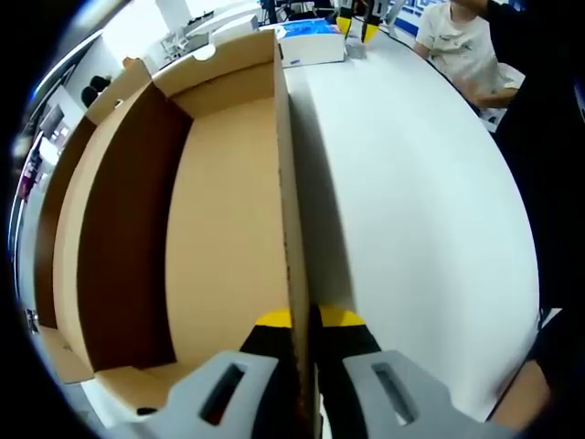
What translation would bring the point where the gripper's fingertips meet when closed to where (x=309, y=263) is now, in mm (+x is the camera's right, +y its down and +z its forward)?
(5, -20, 10)

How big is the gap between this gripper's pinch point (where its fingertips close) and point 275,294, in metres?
0.019

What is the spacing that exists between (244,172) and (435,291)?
0.606 ft

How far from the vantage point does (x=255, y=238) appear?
0.453 feet

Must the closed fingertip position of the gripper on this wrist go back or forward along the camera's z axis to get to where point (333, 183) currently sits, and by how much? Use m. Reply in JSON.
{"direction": "forward", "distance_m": 0.028}

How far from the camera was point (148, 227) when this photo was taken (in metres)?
0.142

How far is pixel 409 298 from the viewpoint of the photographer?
4.63 inches

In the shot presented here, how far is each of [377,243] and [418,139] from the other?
0.399 ft

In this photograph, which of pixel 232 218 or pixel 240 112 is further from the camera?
pixel 240 112

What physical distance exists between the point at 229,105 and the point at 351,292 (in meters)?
0.241

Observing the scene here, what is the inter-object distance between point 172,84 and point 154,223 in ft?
0.516

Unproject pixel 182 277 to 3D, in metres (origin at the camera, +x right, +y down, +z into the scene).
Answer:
(-0.107, 0.049, 0.135)

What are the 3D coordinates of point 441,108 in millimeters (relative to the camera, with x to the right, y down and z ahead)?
(181, -151, 176)

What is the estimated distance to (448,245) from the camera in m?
0.126

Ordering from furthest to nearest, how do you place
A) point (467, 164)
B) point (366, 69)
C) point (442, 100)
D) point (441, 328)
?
point (366, 69)
point (442, 100)
point (467, 164)
point (441, 328)

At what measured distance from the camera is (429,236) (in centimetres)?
13.0

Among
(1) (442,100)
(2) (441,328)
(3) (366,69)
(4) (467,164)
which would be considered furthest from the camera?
(3) (366,69)

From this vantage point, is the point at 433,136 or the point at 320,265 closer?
the point at 320,265

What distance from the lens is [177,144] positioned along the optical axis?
182mm

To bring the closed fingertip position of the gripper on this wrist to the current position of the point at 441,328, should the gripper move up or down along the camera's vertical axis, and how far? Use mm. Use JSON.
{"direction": "down", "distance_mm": 34}

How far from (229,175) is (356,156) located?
4.48 inches

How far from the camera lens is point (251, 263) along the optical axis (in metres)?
0.133

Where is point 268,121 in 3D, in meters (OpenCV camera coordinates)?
(-0.039, -0.102, 0.177)

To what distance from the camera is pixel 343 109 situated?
0.181 m

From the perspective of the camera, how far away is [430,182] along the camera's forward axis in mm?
144

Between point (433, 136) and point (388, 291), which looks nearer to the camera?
point (388, 291)

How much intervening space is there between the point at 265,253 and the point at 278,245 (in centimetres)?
1.1
